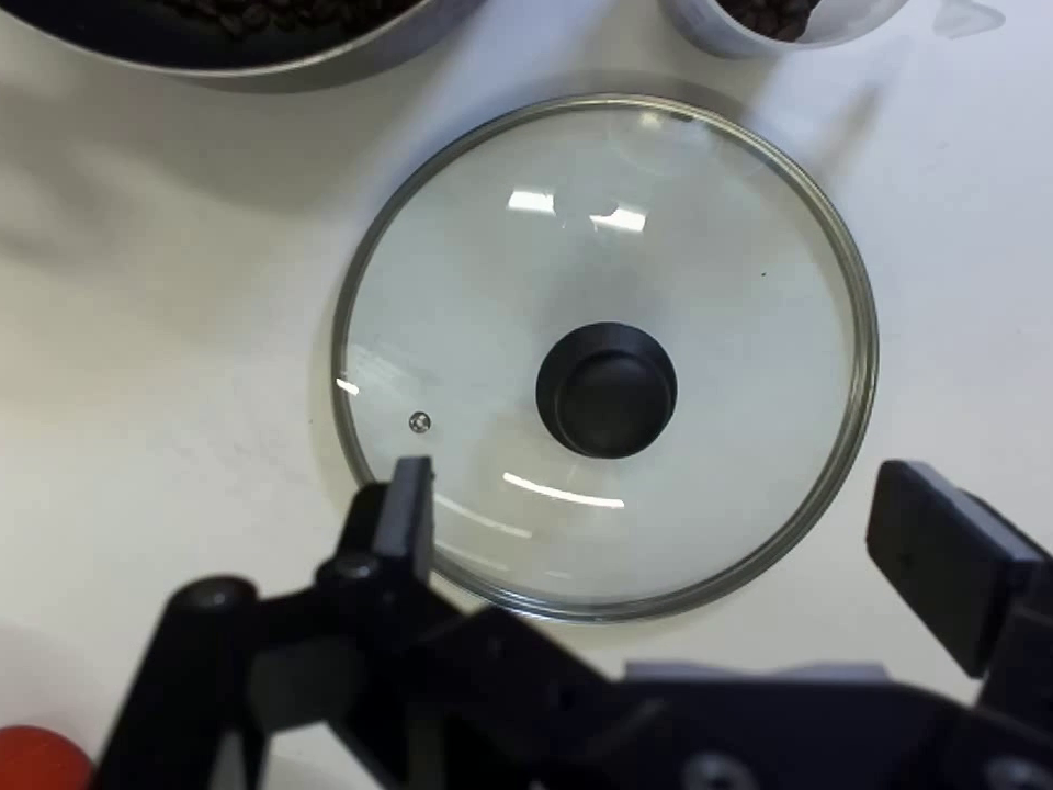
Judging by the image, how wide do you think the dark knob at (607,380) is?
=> 2.3 inches.
